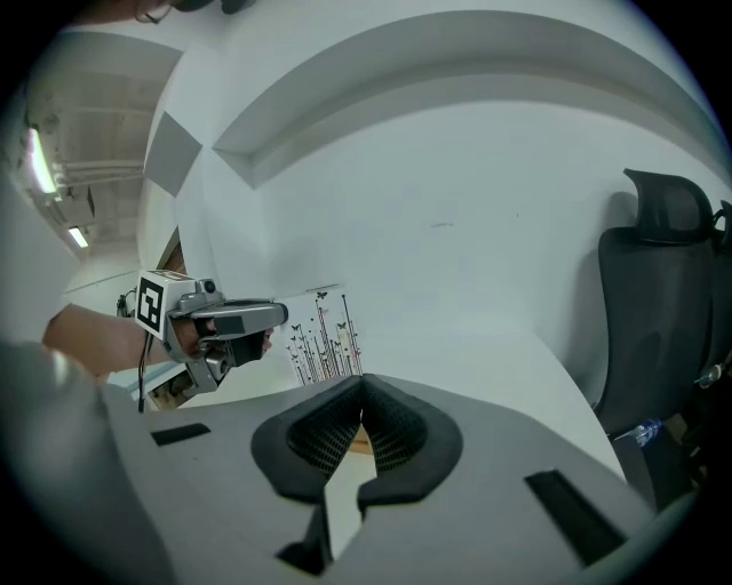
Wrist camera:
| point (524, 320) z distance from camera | 328 mm. |
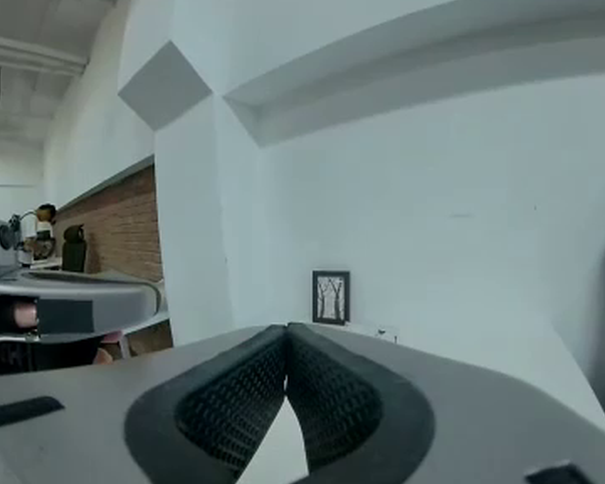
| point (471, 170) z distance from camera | 511 mm. |
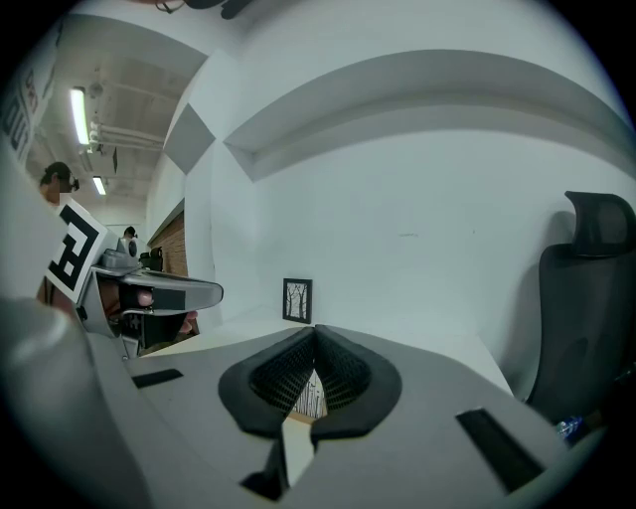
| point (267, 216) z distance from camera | 569 mm. |
